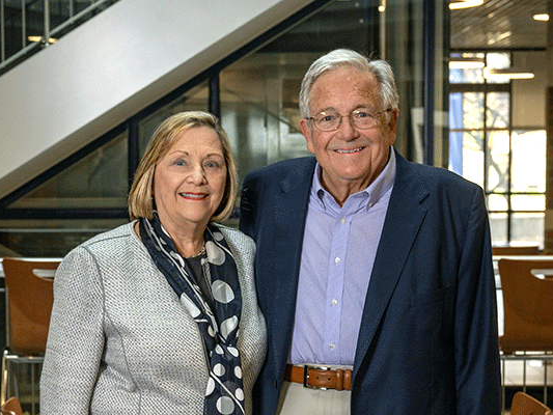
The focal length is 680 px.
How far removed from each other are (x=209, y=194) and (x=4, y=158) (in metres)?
3.08

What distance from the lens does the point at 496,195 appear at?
7.56 metres

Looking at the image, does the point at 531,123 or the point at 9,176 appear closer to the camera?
the point at 9,176

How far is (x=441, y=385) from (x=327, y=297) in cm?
39

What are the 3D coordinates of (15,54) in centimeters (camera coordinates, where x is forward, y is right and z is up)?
(476, -183, 107)

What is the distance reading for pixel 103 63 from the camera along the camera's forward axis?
14.5 feet

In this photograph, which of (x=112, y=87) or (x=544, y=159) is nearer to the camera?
(x=112, y=87)

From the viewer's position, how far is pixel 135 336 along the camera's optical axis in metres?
1.67

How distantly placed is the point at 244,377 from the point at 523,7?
18.4 feet

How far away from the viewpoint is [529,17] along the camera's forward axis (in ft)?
22.4

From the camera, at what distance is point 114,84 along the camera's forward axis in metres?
4.45

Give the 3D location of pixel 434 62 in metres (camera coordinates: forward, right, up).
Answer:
(5.40, 1.27, 1.16)

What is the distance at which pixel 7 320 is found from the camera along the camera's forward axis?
13.1ft

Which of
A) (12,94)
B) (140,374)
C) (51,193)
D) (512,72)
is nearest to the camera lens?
(140,374)

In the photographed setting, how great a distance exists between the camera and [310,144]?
1961 millimetres

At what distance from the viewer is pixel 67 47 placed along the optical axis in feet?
14.4

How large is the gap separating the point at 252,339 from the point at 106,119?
3.25 meters

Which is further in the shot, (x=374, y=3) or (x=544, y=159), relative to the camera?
(x=544, y=159)

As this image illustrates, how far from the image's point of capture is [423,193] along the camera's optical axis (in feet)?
6.05

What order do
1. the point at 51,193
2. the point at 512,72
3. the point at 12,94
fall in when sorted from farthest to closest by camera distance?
the point at 512,72
the point at 51,193
the point at 12,94

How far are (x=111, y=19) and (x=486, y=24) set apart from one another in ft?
12.7

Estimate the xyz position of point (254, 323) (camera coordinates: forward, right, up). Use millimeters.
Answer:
(1874, -60, -320)

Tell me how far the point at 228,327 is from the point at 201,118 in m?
0.56
